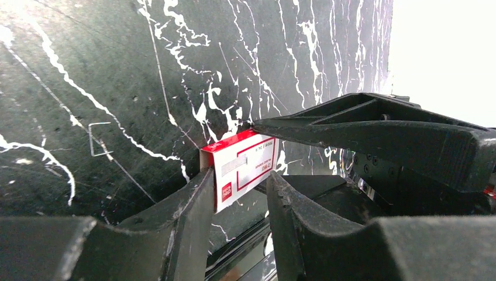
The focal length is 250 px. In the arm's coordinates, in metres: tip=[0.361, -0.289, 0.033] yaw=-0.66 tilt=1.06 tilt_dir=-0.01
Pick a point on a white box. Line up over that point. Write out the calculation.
White box: pixel (241, 156)
Where the gripper would land: (231, 170)
Offset right in the picture ≈ 0.010 m
Offset up in the picture ≈ 0.005 m
Picture right, in the arm's axes = (cos(yaw), sin(yaw)) = (cos(-0.66), sin(-0.66)) = (0.790, -0.613)
Picture up, in the arm's axes = (-sin(yaw), cos(yaw)) = (0.613, 0.790)
Move = offset right * picture right + offset up * picture up = 0.010 * (0.790, -0.613) + 0.005 * (0.613, 0.790) = (0.011, -0.002) m
New position = tip + move = (0.361, -0.289) + (0.011, -0.002) = (0.372, -0.291) m
Distance to move = sqrt(0.011^2 + (-0.002)^2) = 0.011 m
Already lined up (within 0.02 m)? 0.011 < 0.02, so yes
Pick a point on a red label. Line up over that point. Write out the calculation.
Red label: pixel (226, 189)
Where the gripper would land: (231, 170)
Offset right in the picture ≈ -0.005 m
Offset up in the picture ≈ -0.011 m
Picture right, in the arm's axes = (cos(yaw), sin(yaw)) = (cos(-0.66), sin(-0.66)) = (0.790, -0.613)
Picture up, in the arm's axes = (-sin(yaw), cos(yaw)) = (0.613, 0.790)
Move = offset right * picture right + offset up * picture up = -0.005 * (0.790, -0.613) + (-0.011) * (0.613, 0.790) = (-0.011, -0.006) m
New position = tip + move = (0.361, -0.289) + (-0.011, -0.006) = (0.350, -0.295) m
Distance to move = sqrt((-0.011)^2 + (-0.006)^2) = 0.013 m
Already lined up (within 0.02 m)? 0.013 < 0.02, so yes
